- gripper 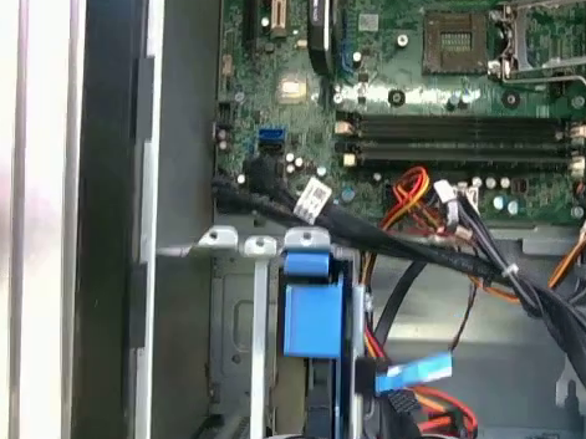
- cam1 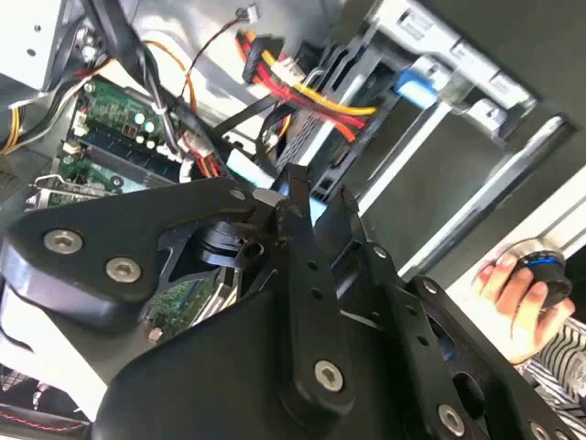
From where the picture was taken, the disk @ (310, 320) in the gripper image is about 188 mm away.
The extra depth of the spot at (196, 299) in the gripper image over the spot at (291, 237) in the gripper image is 126 mm.
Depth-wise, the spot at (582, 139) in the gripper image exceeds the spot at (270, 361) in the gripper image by 103 mm.
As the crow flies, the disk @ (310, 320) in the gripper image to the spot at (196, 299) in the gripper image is 144 mm.
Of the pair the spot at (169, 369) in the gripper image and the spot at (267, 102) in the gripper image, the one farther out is the spot at (267, 102) in the gripper image.
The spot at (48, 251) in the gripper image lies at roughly 376 mm from the camera.
